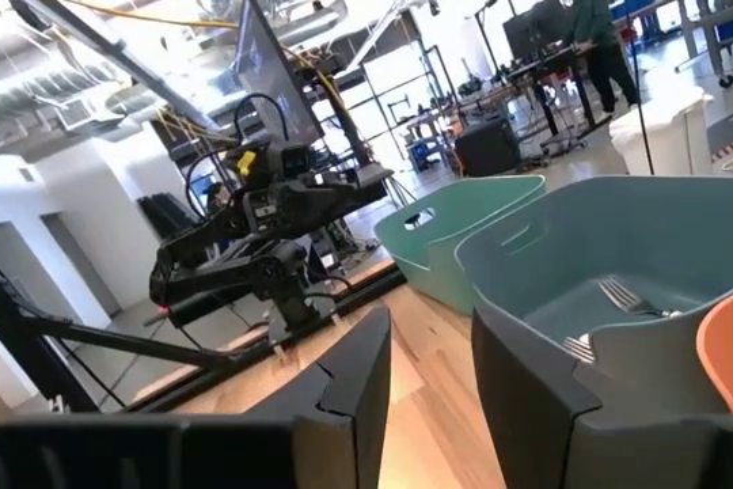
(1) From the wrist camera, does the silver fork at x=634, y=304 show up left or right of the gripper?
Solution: Right
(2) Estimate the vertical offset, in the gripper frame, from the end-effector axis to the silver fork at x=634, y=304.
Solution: Down 5.9 in
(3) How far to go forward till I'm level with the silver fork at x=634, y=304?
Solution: ~11.3 in
